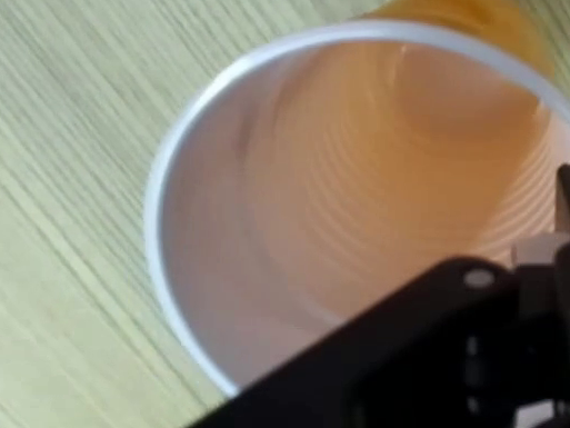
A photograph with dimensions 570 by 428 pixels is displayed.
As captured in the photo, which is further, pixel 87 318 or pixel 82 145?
pixel 87 318

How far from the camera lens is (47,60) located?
12.64 inches

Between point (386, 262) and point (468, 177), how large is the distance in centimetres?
4.9

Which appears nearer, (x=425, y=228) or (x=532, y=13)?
(x=425, y=228)

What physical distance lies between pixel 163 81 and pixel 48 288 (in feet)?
0.37

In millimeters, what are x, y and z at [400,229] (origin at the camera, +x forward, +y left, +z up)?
(228, -32, -5)

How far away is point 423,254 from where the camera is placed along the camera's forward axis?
0.22 meters

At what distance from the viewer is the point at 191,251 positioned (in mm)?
180

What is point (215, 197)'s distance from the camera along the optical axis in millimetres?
187

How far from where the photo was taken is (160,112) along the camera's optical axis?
1.039 feet

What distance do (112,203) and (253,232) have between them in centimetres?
15.3

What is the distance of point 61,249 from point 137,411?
8.3cm

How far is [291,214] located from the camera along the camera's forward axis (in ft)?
0.69

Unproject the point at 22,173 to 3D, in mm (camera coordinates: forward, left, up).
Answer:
(348, 100, 17)

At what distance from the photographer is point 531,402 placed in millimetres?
123

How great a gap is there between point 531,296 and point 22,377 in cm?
32.1

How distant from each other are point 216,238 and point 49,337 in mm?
217

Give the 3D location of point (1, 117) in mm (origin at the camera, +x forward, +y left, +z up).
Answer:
(338, 106, 38)

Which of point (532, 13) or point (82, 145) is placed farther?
point (82, 145)

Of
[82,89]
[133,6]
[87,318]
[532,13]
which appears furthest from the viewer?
[87,318]

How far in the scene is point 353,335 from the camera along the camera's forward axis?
0.353 ft

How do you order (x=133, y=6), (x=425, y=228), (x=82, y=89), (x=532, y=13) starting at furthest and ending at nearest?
(x=82, y=89)
(x=133, y=6)
(x=532, y=13)
(x=425, y=228)

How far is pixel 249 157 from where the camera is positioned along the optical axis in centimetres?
19.9
